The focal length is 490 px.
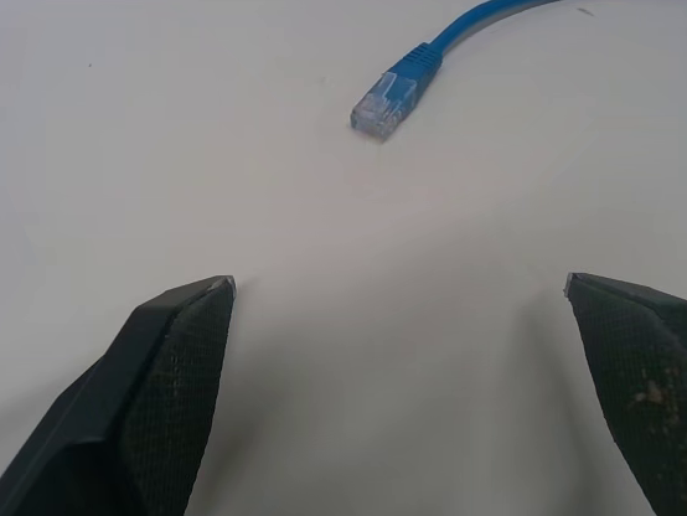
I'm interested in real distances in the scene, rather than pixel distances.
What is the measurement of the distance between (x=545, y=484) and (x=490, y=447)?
13mm

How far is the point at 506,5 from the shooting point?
181mm

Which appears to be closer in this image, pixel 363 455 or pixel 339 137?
pixel 363 455

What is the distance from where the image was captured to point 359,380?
11.0cm

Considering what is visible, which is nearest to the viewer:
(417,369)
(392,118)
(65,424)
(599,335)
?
(65,424)

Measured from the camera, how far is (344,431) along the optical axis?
4.10 inches

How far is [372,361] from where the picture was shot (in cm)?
11.3

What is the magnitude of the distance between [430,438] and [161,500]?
58 mm

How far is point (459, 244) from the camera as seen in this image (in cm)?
13.0

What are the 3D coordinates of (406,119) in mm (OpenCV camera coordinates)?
(20, -44, 153)

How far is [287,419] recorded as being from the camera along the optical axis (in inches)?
4.09

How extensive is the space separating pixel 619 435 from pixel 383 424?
0.151 ft

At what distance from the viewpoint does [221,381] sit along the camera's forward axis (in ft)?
0.349

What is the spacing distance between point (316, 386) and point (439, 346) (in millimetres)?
30

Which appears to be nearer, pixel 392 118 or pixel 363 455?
pixel 363 455

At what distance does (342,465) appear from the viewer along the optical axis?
10.0cm

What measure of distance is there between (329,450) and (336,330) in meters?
0.027

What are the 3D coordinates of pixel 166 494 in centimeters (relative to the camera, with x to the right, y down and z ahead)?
(-2.4, 3.3, 6.9)

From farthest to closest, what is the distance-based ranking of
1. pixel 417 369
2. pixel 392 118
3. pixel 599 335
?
pixel 392 118
pixel 417 369
pixel 599 335

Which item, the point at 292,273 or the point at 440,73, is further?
the point at 440,73

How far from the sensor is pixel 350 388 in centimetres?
10.9

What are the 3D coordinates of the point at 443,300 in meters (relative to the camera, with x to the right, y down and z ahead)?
(0.025, 0.011, 0.122)
